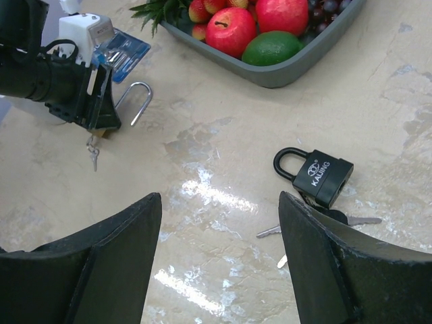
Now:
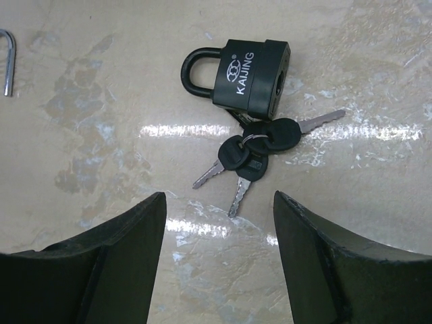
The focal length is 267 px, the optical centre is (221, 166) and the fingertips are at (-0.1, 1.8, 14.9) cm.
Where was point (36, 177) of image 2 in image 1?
[137, 189]
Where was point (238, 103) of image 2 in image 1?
[310, 190]
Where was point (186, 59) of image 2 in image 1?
[281, 151]
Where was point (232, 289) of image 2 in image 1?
[262, 323]
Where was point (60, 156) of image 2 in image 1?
[163, 181]
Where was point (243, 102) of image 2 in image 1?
[314, 191]
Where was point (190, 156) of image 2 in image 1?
[261, 214]
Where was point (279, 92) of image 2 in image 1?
[339, 192]
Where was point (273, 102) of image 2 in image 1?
[334, 197]
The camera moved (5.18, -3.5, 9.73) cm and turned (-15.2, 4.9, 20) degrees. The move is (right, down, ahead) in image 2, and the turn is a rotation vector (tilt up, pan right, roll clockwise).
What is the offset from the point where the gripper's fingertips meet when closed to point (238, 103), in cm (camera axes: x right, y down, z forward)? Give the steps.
Same point in image 1: (310, 190)
Lens distortion: small
With the camera's turn undone = (310, 190) rotated by (15.2, -4.9, -20) degrees = (278, 92)
Shift in x = 278 - 238 = 40 px
Pixels from centre = 278 - 221 = 57 px
Depth = (focal length * move right - pixels from centre * move ahead) / shift = (267 * 5.18 - 57 * 9.73) / 40 = (1383.06 - 554.61) / 40 = 828.45 / 40 = 20.7 cm
Right of the camera = (x - centre x) * depth / focal length = (238 - 221) * 20.7 / 267 = 1.3 cm
Down from the camera = (y - centre y) * depth / focal length = (103 - 166) * 20.7 / 267 = -4.9 cm
From the fingertips = (right, down, depth) - fingertips = (1.3, -4.9, 20.7) - (-0.1, 1.8, 14.9) = (1.4, -6.7, 5.8) cm
If I closed now, would that point be between the fingertips? no
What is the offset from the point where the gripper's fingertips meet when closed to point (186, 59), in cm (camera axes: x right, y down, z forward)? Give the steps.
Same point in image 1: (281, 151)
Lens distortion: small
With the camera's turn undone = (281, 151) rotated by (15.2, -4.9, -20) degrees = (239, 62)
Shift in x = 239 - 186 = 53 px
Pixels from centre = 239 - 221 = 18 px
Depth = (focal length * move right - pixels from centre * move ahead) / shift = (267 * 5.18 - 18 * 9.73) / 53 = (1383.06 - 175.14) / 53 = 1207.92 / 53 = 22.8 cm
Right of the camera = (x - centre x) * depth / focal length = (186 - 221) * 22.8 / 267 = -3.0 cm
Down from the camera = (y - centre y) * depth / focal length = (59 - 166) * 22.8 / 267 = -9.1 cm
From the fingertips = (right, down, depth) - fingertips = (-3.0, -9.1, 22.8) - (-0.1, 1.8, 14.9) = (-2.9, -10.9, 7.9) cm
If I closed now, would that point be between the fingertips? no
